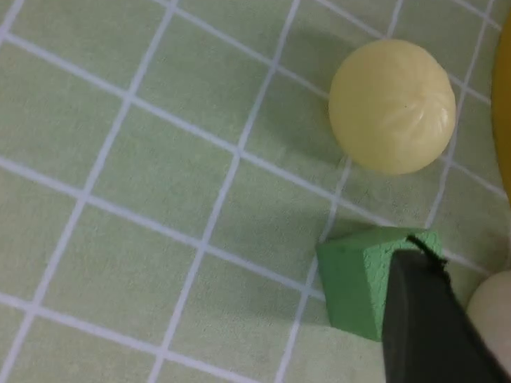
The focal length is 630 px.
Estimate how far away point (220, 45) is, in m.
0.255
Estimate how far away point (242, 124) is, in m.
0.254
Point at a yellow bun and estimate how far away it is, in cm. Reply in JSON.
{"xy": [391, 104], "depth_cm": 24.7}
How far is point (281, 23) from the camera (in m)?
0.270
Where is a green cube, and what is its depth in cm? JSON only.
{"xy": [354, 255], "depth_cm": 23.3}
